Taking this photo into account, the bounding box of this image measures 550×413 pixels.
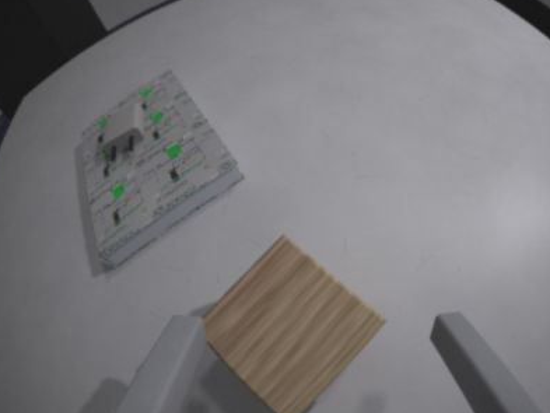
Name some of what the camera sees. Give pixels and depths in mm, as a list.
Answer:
- cube (288, 329): 102 mm
- book (154, 171): 207 mm
- charger (123, 130): 217 mm

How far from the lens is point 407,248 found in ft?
0.53

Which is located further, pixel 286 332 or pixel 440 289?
pixel 440 289

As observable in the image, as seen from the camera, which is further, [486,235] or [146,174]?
[146,174]

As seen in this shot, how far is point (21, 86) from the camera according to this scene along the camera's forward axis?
109.0 cm

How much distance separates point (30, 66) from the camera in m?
1.04

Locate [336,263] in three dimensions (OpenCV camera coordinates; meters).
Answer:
(0.037, 0.034, 0.166)

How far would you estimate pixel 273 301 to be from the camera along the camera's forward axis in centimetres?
10.8

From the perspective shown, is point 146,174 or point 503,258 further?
point 146,174

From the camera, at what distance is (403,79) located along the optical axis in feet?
0.77

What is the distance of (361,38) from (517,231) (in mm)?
253

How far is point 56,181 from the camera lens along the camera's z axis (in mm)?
270

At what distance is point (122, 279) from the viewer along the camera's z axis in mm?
191

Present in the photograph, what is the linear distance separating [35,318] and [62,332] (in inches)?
1.93

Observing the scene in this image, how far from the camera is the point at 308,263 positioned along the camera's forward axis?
113 mm

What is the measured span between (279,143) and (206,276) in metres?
0.11

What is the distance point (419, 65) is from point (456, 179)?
0.14m

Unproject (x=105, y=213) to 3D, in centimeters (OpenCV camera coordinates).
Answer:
(-13.3, 0.3, 19.9)
